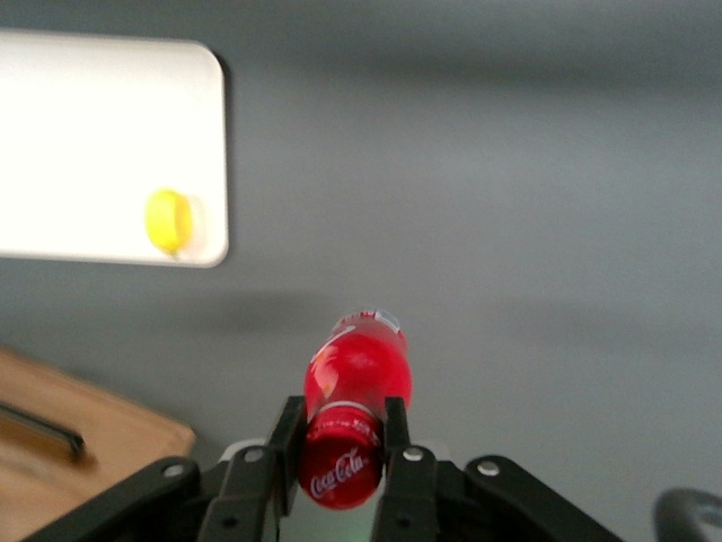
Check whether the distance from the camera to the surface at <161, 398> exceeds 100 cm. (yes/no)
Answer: No
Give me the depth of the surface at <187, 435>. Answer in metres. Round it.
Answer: ~0.62 m
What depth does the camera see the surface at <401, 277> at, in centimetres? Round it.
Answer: ~57 cm
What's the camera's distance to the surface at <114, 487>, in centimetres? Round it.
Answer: ~10 cm
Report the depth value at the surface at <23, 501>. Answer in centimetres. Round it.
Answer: ~47 cm
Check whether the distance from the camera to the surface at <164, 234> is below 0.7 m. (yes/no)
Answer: Yes
